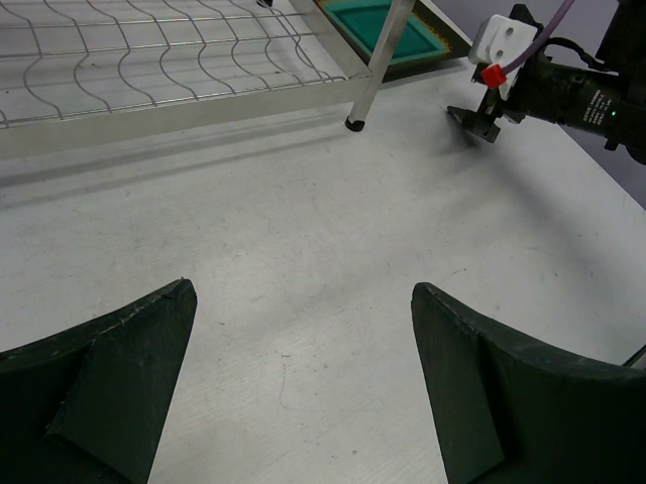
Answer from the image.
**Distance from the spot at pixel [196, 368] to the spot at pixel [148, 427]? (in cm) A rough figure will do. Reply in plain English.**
The vector from the spot at pixel [148, 427] to the spot at pixel [196, 368] has a length of 19 cm.

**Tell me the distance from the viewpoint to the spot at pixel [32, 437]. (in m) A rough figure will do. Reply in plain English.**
Relative to the camera, the spot at pixel [32, 437] sits at a depth of 0.07 m.

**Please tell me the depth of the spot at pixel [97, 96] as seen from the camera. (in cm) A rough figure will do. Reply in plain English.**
The spot at pixel [97, 96] sits 41 cm from the camera.

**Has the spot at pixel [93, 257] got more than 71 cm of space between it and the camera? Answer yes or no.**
No.

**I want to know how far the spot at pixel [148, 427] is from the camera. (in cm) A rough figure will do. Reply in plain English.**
In this image, the depth of the spot at pixel [148, 427] is roughly 11 cm.

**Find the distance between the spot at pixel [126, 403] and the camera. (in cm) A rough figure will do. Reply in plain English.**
The camera sees the spot at pixel [126, 403] at a depth of 10 cm.

